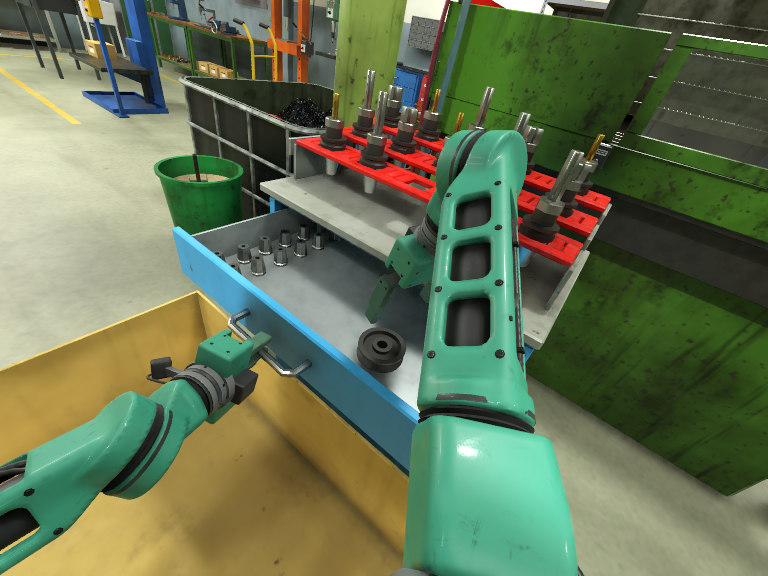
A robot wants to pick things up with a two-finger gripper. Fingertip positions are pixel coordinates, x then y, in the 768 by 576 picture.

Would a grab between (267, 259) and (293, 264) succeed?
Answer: Yes

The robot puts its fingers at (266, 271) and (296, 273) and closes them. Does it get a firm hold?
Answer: No

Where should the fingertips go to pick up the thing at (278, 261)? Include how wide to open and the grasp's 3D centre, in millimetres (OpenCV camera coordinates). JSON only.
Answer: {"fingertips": [[266, 260], [295, 263]], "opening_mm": 66, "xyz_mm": [-247, -63, 776]}

